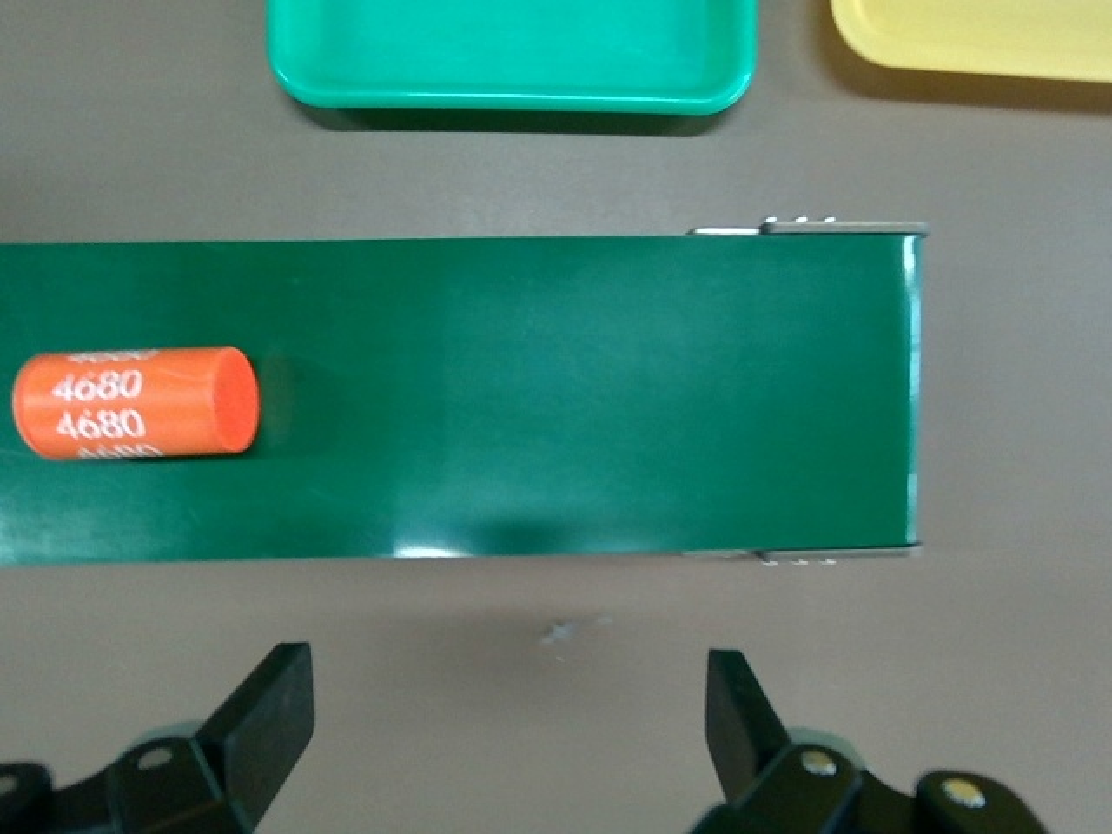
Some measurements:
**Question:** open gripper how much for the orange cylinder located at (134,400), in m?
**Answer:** Best guess: 0.04 m.

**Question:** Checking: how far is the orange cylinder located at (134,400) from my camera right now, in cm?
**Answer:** The depth is 26 cm.

